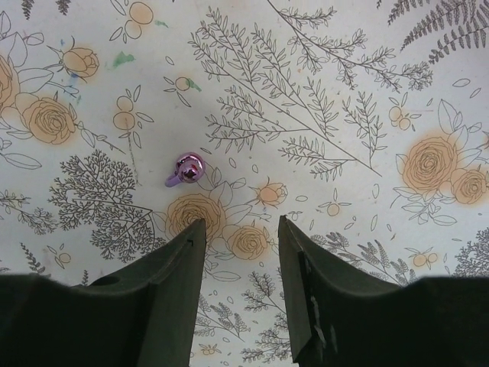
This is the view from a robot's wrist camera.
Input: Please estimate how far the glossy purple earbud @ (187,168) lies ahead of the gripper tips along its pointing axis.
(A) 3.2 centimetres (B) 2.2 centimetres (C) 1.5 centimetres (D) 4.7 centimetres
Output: D
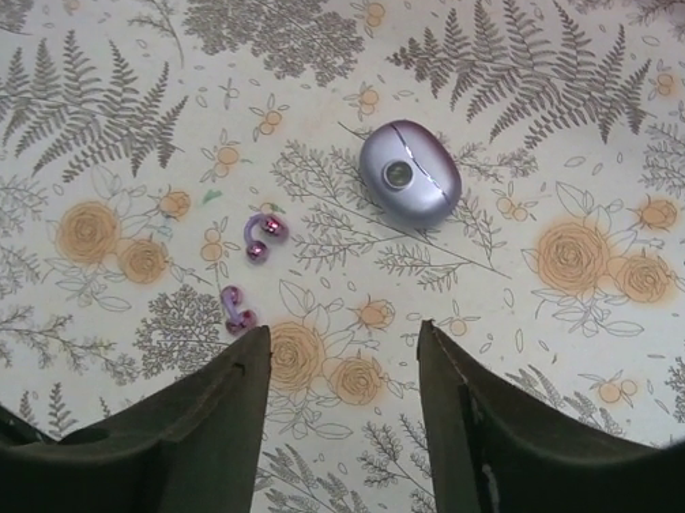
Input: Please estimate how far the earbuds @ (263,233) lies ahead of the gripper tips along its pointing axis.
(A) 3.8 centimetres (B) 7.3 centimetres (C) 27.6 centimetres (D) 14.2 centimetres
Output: D
